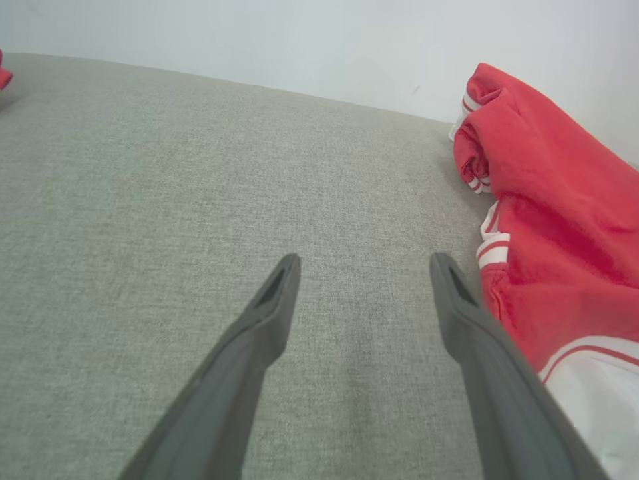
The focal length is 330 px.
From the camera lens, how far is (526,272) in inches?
7.10

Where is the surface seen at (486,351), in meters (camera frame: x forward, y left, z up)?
(0.068, -0.038, -0.026)

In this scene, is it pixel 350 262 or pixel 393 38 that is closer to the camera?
pixel 350 262

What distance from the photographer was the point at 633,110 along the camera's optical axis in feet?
1.965

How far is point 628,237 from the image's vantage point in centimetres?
22.5

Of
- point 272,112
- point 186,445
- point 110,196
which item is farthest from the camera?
point 272,112

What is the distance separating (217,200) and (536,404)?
0.662 feet

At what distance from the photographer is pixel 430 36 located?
53.5 cm

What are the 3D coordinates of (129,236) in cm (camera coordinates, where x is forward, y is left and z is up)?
(18.8, 10.3, 0.2)

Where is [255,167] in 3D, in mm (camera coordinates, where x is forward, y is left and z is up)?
(248, 46, 54)

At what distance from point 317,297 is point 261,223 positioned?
2.46 inches

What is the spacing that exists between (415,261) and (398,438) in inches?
4.03

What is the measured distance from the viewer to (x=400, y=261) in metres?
0.199

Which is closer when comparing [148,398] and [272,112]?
[148,398]

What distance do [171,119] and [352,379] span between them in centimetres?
25.7

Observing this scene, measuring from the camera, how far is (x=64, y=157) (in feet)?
0.753

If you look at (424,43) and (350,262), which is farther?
(424,43)

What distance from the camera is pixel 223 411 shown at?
6.3 centimetres

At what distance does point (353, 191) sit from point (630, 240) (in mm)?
228

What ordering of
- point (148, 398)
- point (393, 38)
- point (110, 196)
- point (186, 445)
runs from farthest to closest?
point (393, 38), point (110, 196), point (148, 398), point (186, 445)

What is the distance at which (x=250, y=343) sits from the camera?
76mm

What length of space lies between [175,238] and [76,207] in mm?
61

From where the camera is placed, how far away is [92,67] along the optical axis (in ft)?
1.202
